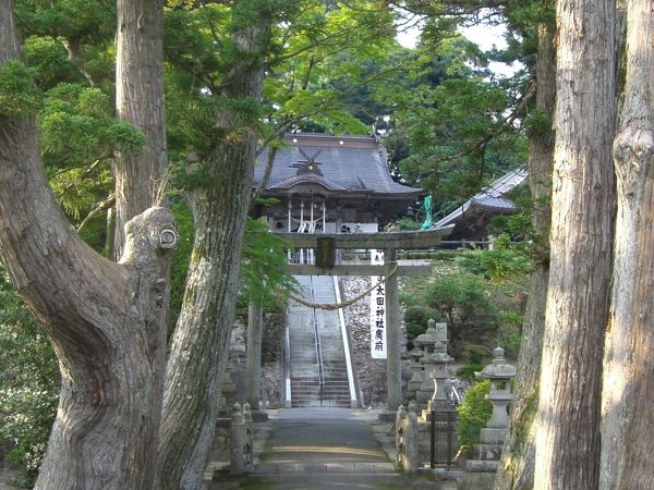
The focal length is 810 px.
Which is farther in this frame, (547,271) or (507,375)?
(507,375)

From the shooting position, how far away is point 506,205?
27.5 meters

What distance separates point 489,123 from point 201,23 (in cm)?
286

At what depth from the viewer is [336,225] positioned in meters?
27.9

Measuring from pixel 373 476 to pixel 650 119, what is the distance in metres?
7.21

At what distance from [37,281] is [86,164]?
6.51ft

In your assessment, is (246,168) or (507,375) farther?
(507,375)

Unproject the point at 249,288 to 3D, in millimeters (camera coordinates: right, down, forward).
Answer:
(-1220, 674, 12623)

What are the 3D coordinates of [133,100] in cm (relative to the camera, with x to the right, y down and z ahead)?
(-145, -109, 605)

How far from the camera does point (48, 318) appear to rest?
13.6 feet

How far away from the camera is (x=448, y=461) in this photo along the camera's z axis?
10740 mm

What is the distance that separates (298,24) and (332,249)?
7.78m

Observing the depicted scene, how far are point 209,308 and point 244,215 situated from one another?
106cm

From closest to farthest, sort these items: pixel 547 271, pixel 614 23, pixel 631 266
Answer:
pixel 631 266, pixel 614 23, pixel 547 271

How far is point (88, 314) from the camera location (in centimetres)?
420

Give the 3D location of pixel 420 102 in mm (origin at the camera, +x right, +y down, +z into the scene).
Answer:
(1140, -1741, 9885)

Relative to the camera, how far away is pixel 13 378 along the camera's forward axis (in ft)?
30.0

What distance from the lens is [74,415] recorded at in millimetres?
4415

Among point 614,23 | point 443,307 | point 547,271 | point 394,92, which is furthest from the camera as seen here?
point 443,307

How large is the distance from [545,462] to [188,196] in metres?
4.46

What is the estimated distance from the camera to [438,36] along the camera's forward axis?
8150mm

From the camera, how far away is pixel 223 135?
23.2 ft

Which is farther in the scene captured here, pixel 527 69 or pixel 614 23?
pixel 527 69
